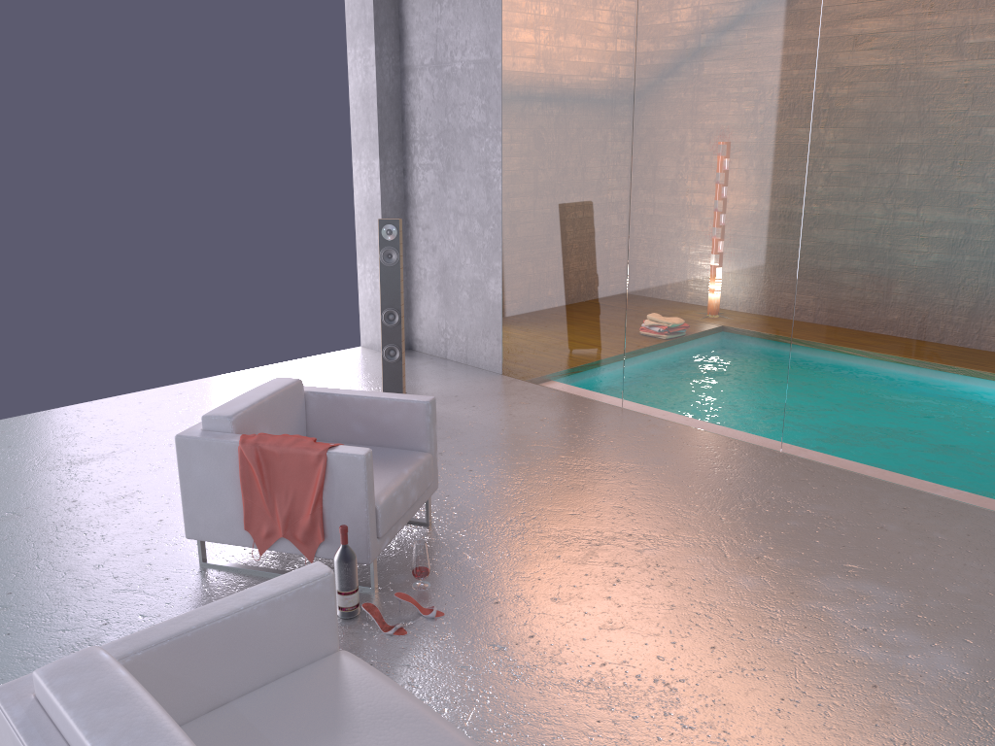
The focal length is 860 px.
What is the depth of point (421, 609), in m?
3.885
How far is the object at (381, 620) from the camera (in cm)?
379.9
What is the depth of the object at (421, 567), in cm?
413.7
